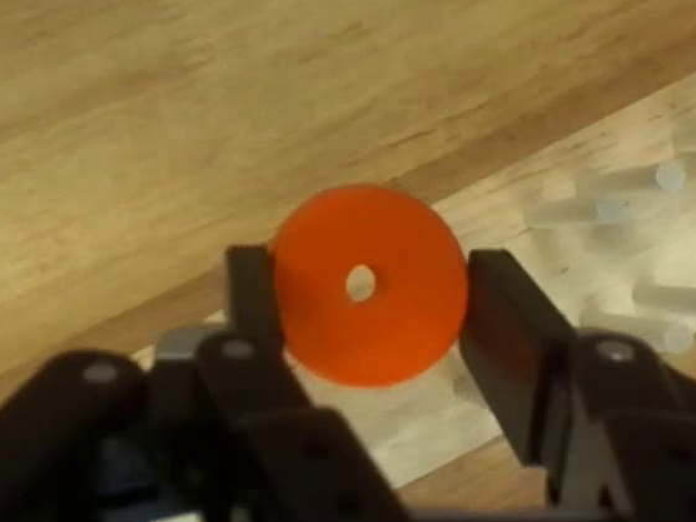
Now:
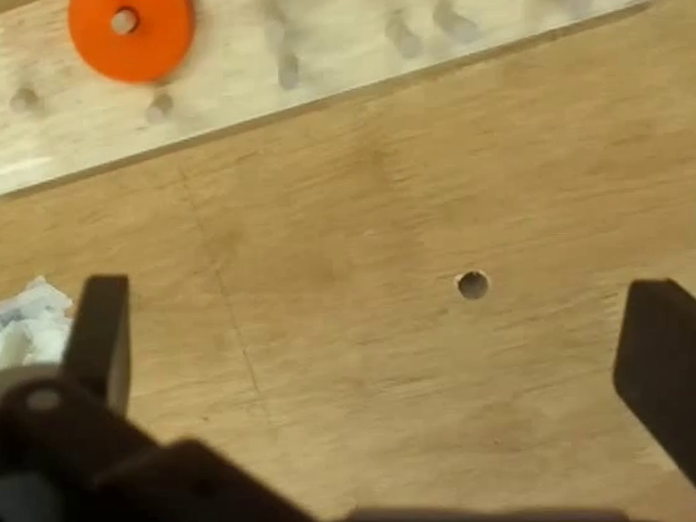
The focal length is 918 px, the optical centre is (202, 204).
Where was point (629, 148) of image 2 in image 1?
out of view
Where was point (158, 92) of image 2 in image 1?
hidden
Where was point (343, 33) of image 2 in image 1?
hidden
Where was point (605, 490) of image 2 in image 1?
out of view
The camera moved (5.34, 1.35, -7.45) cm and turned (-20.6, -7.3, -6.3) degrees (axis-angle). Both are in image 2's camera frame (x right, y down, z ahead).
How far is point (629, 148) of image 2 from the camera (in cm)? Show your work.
In image 1: out of view, so can't triangulate
Depth ≈ 28.8 cm
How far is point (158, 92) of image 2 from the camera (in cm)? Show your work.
In image 1: hidden, so can't triangulate
Depth ≈ 27.7 cm
